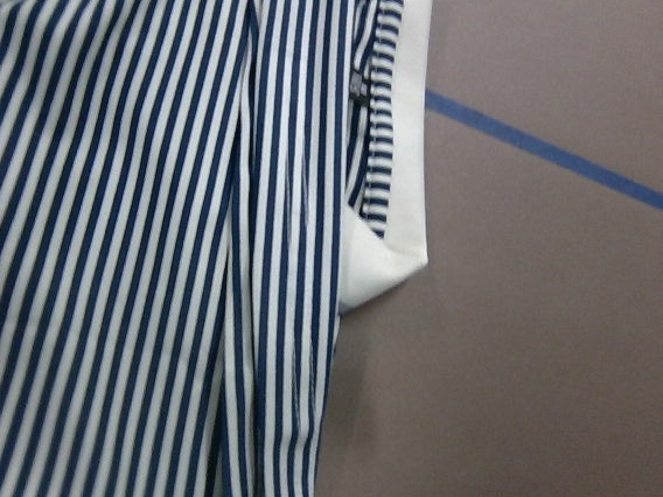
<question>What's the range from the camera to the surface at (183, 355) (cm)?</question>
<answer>18.7 centimetres</answer>
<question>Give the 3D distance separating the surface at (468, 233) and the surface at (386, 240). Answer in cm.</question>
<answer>4.6 centimetres</answer>
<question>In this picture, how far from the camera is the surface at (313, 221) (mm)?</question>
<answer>212 millimetres</answer>
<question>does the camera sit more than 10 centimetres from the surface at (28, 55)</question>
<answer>Yes</answer>
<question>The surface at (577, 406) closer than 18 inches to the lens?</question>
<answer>Yes</answer>
